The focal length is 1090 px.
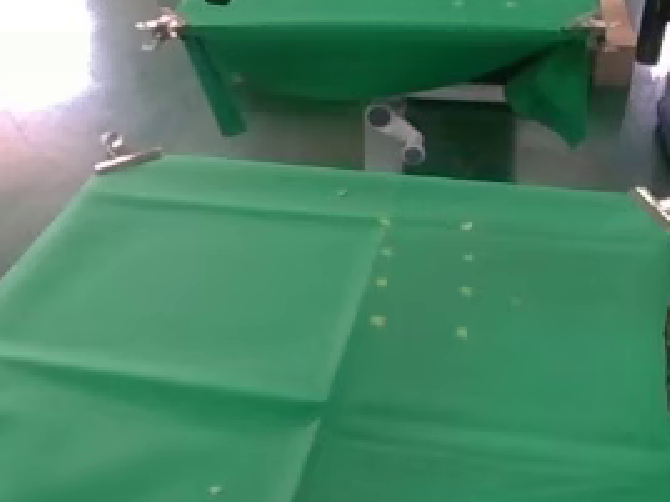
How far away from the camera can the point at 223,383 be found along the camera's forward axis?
32.35 inches

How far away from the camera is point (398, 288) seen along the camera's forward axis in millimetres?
935

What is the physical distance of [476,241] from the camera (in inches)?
39.53

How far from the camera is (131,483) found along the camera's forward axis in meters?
0.734

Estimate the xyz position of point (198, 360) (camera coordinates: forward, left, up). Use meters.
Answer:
(0.842, 0.107, -0.086)

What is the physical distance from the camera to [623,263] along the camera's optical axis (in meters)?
0.979

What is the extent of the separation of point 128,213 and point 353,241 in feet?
0.692

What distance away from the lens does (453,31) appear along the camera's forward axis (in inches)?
55.50

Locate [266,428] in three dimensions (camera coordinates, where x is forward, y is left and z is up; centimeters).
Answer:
(78.9, 5.1, -12.9)

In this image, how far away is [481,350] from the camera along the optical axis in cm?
87.2

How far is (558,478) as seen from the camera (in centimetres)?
75.9

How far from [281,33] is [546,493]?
83.2 centimetres

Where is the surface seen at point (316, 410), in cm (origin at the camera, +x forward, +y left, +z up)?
(80.5, 1.5, -11.8)

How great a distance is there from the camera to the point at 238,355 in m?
0.853
